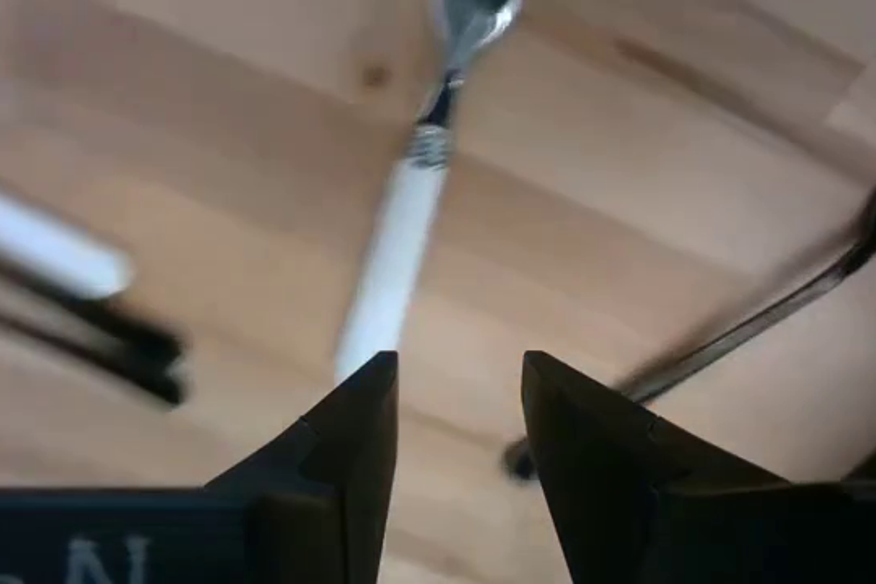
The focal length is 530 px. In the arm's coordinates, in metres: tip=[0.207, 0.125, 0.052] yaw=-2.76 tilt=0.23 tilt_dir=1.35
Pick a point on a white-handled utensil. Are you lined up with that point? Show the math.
White-handled utensil: pixel (393, 244)
Going straight down, the gripper lands at: (485, 245)
Offset right in the image ≈ -0.027 m
Offset up in the image ≈ 0.001 m
Image right, in the arm's axes = (cos(yaw), sin(yaw)) = (cos(-2.76), sin(-2.76)) = (-0.928, -0.372)
Image up, in the arm's axes = (-sin(yaw), cos(yaw)) = (0.372, -0.928)
Move = offset right * image right + offset up * image up = -0.027 * (-0.928, -0.372) + 0.001 * (0.372, -0.928) = (0.025, 0.009) m
Goal = tip + move = (0.207, 0.125) + (0.025, 0.009) = (0.232, 0.134) m
Length of the move = sqrt(0.025^2 + 0.009^2) = 0.027 m
Lined up (within 0.02 m)? 0.027 >= 0.02, so no
